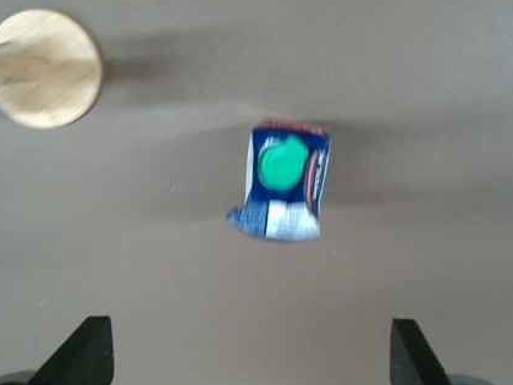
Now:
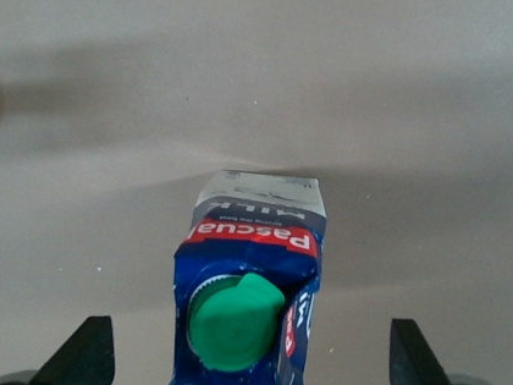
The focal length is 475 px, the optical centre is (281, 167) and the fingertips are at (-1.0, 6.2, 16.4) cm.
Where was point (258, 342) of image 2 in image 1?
[294, 176]
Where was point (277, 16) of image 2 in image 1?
[302, 14]
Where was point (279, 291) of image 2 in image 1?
[306, 149]
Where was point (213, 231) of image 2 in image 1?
[269, 125]
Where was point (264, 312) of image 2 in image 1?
[298, 157]
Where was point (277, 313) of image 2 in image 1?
[305, 161]
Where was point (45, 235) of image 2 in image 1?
[137, 164]
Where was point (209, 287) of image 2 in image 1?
[270, 145]
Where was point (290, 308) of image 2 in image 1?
[311, 159]
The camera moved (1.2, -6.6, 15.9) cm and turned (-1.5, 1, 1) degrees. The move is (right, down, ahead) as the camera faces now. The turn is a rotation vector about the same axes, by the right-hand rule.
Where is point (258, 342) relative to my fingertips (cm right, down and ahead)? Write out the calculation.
Match in image 1: (294, 176)
Lens distortion: small
With the camera's turn undone = (294, 176) rotated by (1.5, -1, -1) degrees = (286, 163)
Parallax in y = 163 - 342 = -179 px
Pixels from centre = 163 - 167 = -4 px
Depth = (focal length * move down - pixels from centre * move ahead) / parallax = (475 * (-6.6) - (-4) * 15.9) / (-179) = (-3135 - (-63.6)) / (-179) = -3071.4 / (-179) = 17.2 cm
Right of the camera = (x - centre x) * depth / focal length = (258 - 281) * 17.2 / 475 = -0.8 cm
Down from the camera = (y - centre y) * depth / focal length = (342 - 167) * 17.2 / 475 = 6.3 cm
From the fingertips = (right, down, depth) - fingertips = (-0.8, 6.3, 17.2) - (-1.0, 6.2, 16.4) = (0.2, 0.1, 0.8) cm
Between the fingers? maybe
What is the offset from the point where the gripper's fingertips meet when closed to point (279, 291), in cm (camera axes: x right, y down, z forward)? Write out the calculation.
Match in image 1: (306, 149)
Lens distortion: small
With the camera's turn undone = (306, 149) rotated by (1.5, -1, -1) degrees = (297, 136)
Parallax in y = 136 - 291 = -155 px
Pixels from centre = 136 - 167 = -31 px
Depth = (focal length * move down - pixels from centre * move ahead) / parallax = (475 * (-6.6) - (-31) * 15.9) / (-155) = (-3135 - (-492.9)) / (-155) = -2642.1 / (-155) = 17.0 cm
Right of the camera = (x - centre x) * depth / focal length = (279 - 281) * 17.0 / 475 = -0.1 cm
Down from the camera = (y - centre y) * depth / focal length = (291 - 167) * 17.0 / 475 = 4.4 cm
From the fingertips = (right, down, depth) - fingertips = (-0.1, 4.4, 17.0) - (-1.0, 6.2, 16.4) = (0.9, -1.8, 0.6) cm
Between the fingers? maybe
